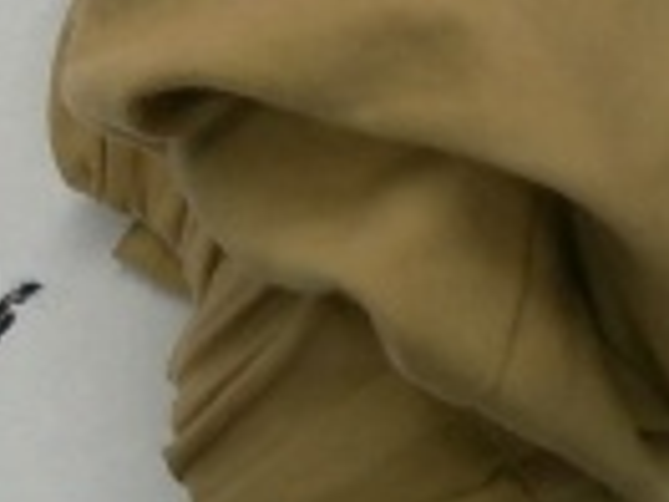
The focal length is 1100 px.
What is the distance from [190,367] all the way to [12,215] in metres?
0.067

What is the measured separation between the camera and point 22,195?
19.8cm

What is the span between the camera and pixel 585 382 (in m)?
0.110

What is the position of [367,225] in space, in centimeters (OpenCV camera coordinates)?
(0.3, -0.2, 10.2)

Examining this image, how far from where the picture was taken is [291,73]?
0.317ft

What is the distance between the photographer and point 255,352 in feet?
0.438

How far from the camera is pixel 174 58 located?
10.1 cm

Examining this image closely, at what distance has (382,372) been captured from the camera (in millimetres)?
123

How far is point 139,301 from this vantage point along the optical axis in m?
0.192

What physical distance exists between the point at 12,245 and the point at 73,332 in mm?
19

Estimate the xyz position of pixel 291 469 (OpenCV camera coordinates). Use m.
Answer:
(-0.004, 0.025, 0.129)

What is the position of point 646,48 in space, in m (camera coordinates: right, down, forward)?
(0.029, -0.019, 0.100)

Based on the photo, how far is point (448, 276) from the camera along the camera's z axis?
102 mm

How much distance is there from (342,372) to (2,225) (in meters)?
0.093

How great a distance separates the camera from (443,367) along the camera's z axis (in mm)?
103

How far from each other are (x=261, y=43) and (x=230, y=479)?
5.9 cm

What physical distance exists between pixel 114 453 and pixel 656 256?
11.3 centimetres
